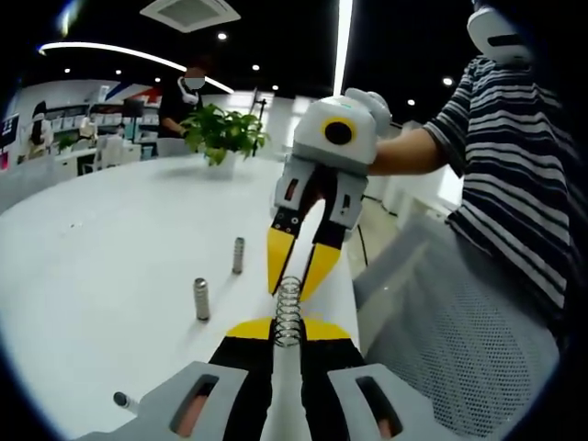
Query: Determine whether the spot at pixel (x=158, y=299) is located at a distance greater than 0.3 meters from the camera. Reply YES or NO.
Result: NO.
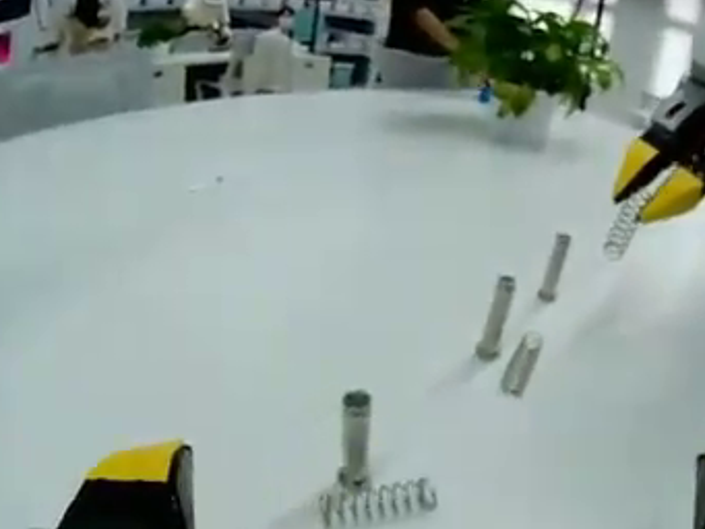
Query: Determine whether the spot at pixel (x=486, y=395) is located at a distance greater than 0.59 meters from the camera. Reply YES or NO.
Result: NO.
